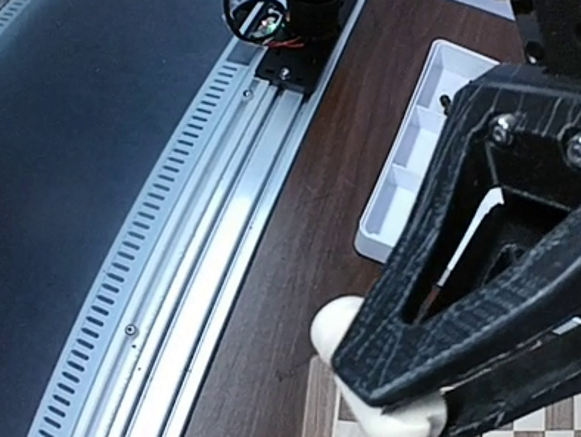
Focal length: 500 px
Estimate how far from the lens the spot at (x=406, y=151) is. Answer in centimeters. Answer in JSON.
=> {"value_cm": 49.0}
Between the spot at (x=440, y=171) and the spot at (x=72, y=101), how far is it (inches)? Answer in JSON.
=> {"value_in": 20.6}
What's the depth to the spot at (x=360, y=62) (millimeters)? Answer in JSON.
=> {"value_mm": 562}
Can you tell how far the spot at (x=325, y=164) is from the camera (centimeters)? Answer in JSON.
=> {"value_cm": 49.5}
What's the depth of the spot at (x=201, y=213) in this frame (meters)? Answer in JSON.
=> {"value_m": 0.466}
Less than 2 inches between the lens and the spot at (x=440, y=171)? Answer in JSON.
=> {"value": false}
